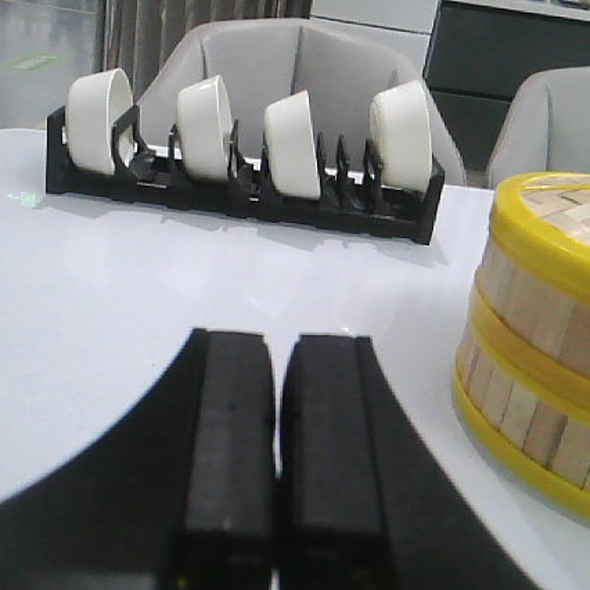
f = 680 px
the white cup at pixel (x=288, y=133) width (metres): 0.05
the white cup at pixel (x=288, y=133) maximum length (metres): 0.10
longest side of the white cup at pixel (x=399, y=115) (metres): 0.11
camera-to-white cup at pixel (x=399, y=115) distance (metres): 0.69
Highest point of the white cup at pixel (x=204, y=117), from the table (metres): 0.12
